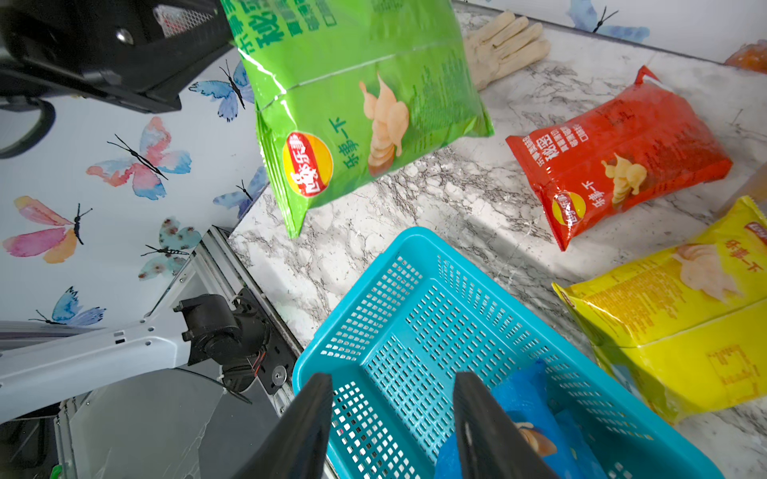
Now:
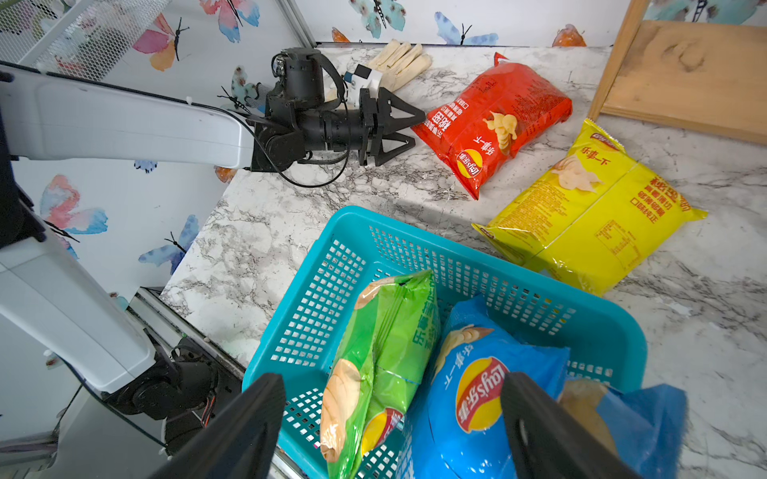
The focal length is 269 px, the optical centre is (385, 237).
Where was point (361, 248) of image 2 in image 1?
[421, 265]
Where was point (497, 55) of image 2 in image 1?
[644, 70]
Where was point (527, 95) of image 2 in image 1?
[672, 144]
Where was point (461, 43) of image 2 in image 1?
[595, 31]
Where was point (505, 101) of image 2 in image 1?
[639, 145]
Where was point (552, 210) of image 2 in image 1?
[659, 307]
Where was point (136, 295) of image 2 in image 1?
[208, 231]
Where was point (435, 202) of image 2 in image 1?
[511, 233]
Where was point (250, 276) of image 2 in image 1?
[308, 248]
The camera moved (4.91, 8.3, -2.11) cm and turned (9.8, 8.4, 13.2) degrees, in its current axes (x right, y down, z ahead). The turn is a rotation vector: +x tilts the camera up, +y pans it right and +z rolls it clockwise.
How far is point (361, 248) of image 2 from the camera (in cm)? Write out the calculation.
Match in image 1: (421, 265)
Lens distortion: small
With the camera's turn undone = (421, 265) rotated by (-9.8, -8.4, -13.2) degrees = (393, 307)
Shift in y = 307 - 248 = 59 px
Pixels from centre = 307 - 237 = 70 px
Depth = (focal length · move down - pixels from centre · move ahead) / shift = (269 · 8.3 - 70 · (-2.11)) / 59 = (2232.7 - (-147.7)) / 59 = 2380.4 / 59 = 40.3 cm
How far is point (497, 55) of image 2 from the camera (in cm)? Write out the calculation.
Match in image 1: (644, 70)
Lens distortion: small, but non-square pixels can throw off triangulation
Depth by eye ≈ 46.6 cm
